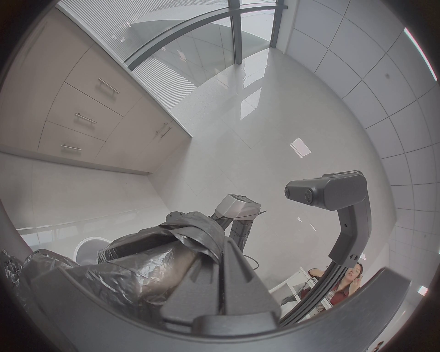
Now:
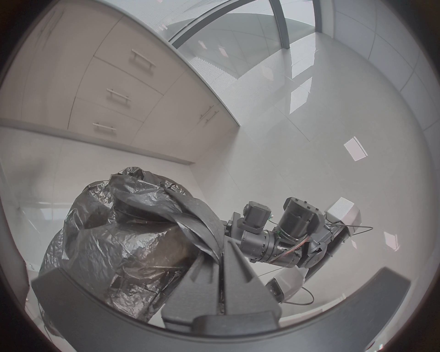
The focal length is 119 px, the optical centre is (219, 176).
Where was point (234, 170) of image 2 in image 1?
[189, 177]
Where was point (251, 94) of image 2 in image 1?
[202, 108]
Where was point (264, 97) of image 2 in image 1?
[213, 111]
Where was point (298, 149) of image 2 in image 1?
[242, 156]
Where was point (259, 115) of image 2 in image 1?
[208, 127]
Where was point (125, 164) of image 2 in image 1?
[91, 181]
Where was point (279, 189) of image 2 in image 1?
[228, 190]
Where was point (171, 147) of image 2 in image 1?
[130, 161]
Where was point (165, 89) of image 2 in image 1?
[125, 112]
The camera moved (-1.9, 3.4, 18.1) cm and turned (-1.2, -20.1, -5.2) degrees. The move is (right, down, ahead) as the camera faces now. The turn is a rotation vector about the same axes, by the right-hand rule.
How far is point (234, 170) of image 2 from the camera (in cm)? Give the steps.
Match in image 1: (189, 177)
Lens distortion: small
Corrected for the turn = (189, 177) rotated by (1.2, 20.1, 5.2) degrees = (231, 174)
Disparity in y = 174 - 170 = 4 px, too small to triangulate
Depth by eye ≈ 118.9 cm
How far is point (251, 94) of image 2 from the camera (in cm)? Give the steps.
Match in image 1: (202, 108)
Lens distortion: too large to triangulate
Depth by eye ≈ 115.6 cm
